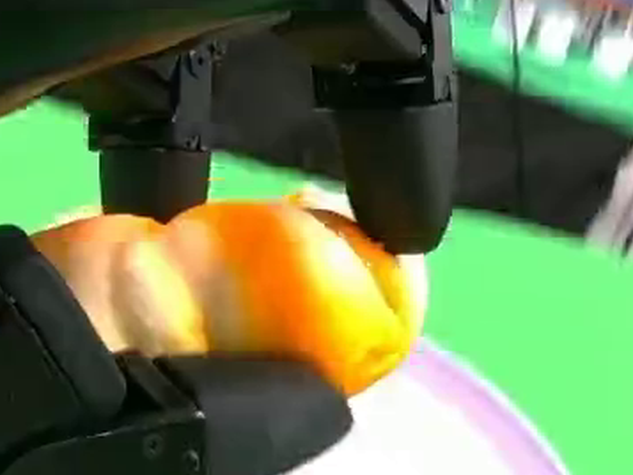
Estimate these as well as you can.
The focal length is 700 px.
From the lens, the spot at (626, 213) is about ninety-eight centimetres away.
Looking at the spot at (628, 229) and the spot at (504, 404), the one further back is the spot at (628, 229).
Relative to the camera, the spot at (614, 240) sits at a depth of one hundred centimetres.
The estimated depth of the spot at (561, 305) from the camera is forty-one centimetres.
The depth of the spot at (456, 268) is forty-two centimetres.
The camera depth at the spot at (593, 233) is one hundred centimetres.
